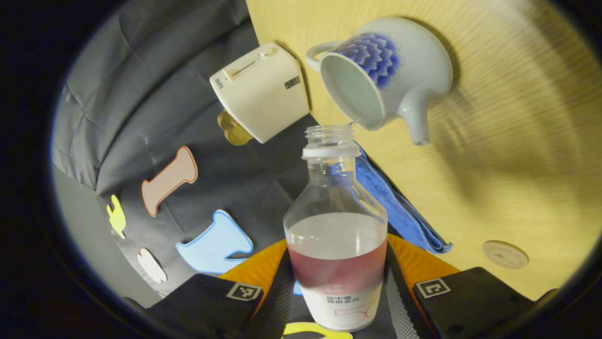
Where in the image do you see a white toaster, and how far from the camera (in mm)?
[261,91], 317 mm

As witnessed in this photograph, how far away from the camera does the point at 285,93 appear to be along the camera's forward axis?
0.353m

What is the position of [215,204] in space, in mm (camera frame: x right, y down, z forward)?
(-255, 119, 517)

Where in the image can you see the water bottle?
(336, 235)

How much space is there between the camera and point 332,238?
93 millimetres

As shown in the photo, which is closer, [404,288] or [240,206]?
[404,288]

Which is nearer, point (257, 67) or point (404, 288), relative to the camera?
point (404, 288)

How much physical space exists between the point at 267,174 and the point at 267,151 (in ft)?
0.230

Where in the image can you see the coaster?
(505, 254)

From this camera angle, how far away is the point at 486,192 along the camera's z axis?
0.437 ft

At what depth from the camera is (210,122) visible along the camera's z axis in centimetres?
54.6

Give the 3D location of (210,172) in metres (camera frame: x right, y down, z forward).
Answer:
(-0.272, 0.014, 0.527)

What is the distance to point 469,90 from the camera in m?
0.087

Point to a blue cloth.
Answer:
(398, 208)

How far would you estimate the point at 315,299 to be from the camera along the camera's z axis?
10.6cm

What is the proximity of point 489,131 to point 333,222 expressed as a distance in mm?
146

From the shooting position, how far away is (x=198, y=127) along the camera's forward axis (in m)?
0.548

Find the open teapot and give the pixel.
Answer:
(383, 79)

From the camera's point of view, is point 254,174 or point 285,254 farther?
point 254,174

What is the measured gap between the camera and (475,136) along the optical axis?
112mm

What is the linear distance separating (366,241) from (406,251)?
0.042 m

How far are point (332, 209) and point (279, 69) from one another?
1.037 feet
